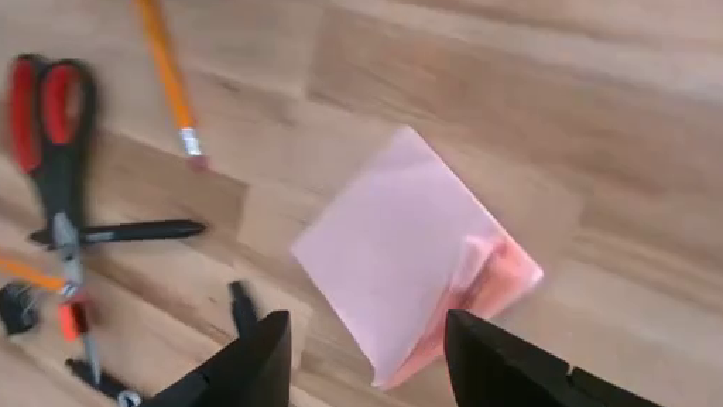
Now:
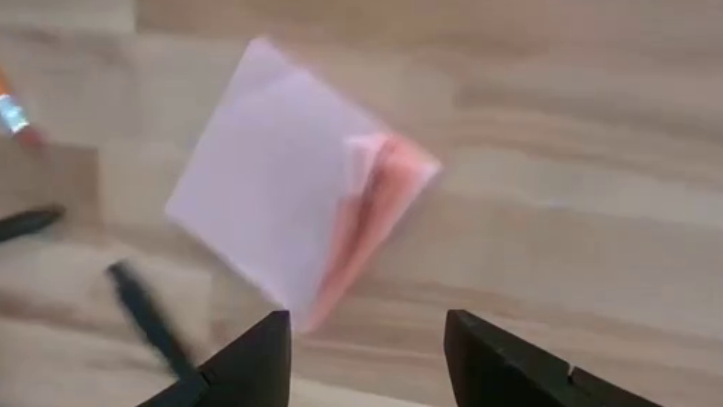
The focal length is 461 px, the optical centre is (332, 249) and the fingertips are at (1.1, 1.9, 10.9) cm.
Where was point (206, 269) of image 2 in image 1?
[311, 305]
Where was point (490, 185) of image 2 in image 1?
[593, 308]
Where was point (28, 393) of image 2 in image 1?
[139, 363]
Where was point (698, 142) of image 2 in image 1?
out of view
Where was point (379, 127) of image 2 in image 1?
[496, 231]
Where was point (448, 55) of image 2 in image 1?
[579, 178]
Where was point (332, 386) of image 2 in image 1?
out of view
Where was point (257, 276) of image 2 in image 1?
[354, 325]
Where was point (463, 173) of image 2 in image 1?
[567, 287]
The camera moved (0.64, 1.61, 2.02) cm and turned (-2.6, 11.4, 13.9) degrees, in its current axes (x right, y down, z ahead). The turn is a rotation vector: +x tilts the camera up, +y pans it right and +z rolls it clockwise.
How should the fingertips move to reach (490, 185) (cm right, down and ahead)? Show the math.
Same point in image 1: (593, 308)
Lens distortion: small
Without the rotation = (593, 308) rotated by (2.6, -11.4, -13.9) degrees = (487, 235)
Parallax in y = 235 − 185 = 50 px
Pixels from centre = 235 − 249 = -14 px
Depth = (focal length × move down − pixels from centre × move ahead) ÷ parallax = (461 × 1.61 − (-14) × 2.02) ÷ 50 = (742.21 − (-28.28)) ÷ 50 = 770.49 ÷ 50 = 15.4 cm
Right of the camera = (x − centre x) × depth ÷ focal length = (490 − 332) × 15.4 ÷ 461 = 5.3 cm
Down from the camera = (y − centre y) × depth ÷ focal length = (185 − 249) × 15.4 ÷ 461 = -2.1 cm
From the fingertips = (right, down, depth) − fingertips = (5.3, -2.1, 15.4) − (1.1, 1.9, 10.9) = (4.2, -4.0, 4.5) cm
Between the fingers? no
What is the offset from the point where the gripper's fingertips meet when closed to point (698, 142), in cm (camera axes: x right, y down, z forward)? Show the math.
Same point in image 1: out of view, so can't triangulate
Estimated depth ≈ 14.5 cm
Right of the camera ≈ 11.7 cm
Down from the camera ≈ -3.4 cm
From the fingertips = (right, down, depth) − fingertips = (11.7, -3.4, 14.5) − (1.1, 1.9, 10.9) = (10.6, -5.3, 3.6) cm
Between the fingers? no
